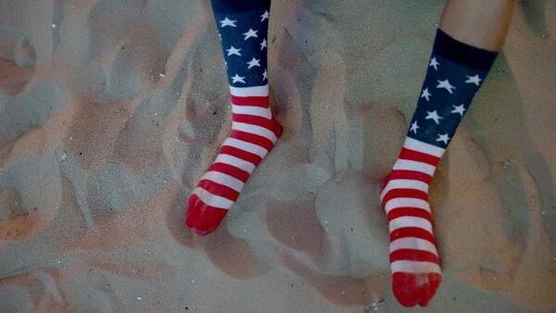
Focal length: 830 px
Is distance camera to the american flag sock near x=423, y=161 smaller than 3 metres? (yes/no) yes
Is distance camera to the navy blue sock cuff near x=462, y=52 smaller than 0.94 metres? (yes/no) no
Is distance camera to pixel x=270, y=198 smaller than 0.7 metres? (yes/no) no
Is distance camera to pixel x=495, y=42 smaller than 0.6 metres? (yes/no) no
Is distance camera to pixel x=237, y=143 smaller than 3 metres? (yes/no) yes
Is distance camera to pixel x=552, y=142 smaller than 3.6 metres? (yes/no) yes
